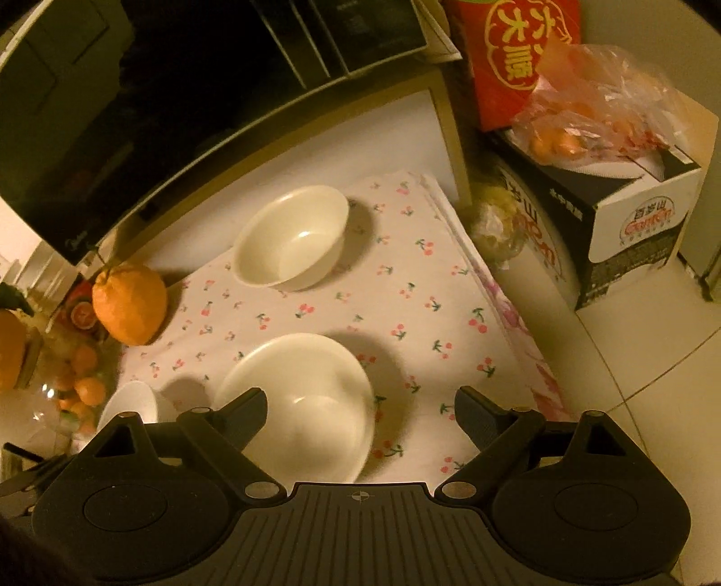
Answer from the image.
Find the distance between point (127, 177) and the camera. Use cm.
about 23.3 cm
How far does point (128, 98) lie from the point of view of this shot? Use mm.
about 177 mm
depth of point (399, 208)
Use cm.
about 28.4 cm
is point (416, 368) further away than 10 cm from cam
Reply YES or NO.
YES
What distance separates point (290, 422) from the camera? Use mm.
about 217 mm
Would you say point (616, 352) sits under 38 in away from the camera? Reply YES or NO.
YES
